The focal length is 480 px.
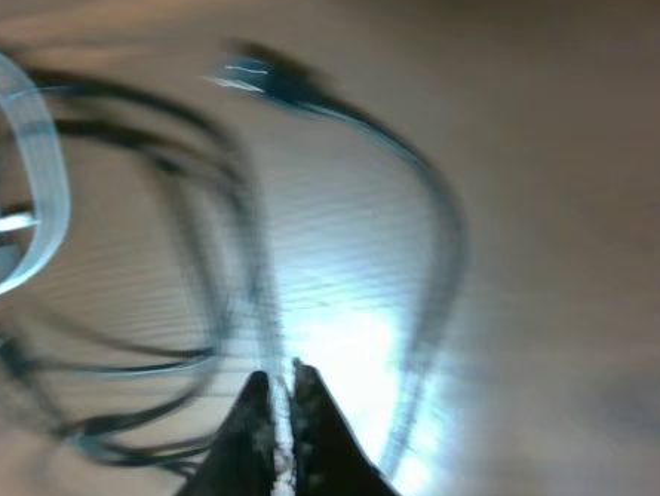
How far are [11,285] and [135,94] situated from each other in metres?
0.134

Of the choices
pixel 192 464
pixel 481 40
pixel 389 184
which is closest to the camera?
pixel 481 40

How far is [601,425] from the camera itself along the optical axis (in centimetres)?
22.4

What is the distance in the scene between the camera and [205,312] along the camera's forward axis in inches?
9.23

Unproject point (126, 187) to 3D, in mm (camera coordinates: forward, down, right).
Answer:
(219, -29, -97)

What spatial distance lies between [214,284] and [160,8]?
124 millimetres

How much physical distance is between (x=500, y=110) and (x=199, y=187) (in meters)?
0.128

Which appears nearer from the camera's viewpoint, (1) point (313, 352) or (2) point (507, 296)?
(2) point (507, 296)

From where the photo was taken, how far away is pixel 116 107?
0.681 feet

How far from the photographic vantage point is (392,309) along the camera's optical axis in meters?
0.221

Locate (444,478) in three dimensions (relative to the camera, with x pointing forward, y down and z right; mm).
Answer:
(245, 114, 55)

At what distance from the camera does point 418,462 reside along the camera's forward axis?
0.244 m

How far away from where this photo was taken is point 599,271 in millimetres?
203

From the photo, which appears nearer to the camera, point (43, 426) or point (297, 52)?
point (297, 52)

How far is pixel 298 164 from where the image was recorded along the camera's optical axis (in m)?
0.205

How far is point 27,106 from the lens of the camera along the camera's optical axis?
0.213m

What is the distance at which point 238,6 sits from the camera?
18.8 cm

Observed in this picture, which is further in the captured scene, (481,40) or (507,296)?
(507,296)

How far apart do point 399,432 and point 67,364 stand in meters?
0.185

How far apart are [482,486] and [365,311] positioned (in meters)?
0.106

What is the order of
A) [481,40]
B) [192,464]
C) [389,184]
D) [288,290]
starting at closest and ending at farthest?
[481,40], [389,184], [288,290], [192,464]

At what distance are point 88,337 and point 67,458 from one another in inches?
3.67

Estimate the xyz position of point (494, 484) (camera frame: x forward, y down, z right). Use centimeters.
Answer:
(24.2, 11.4, 7.8)
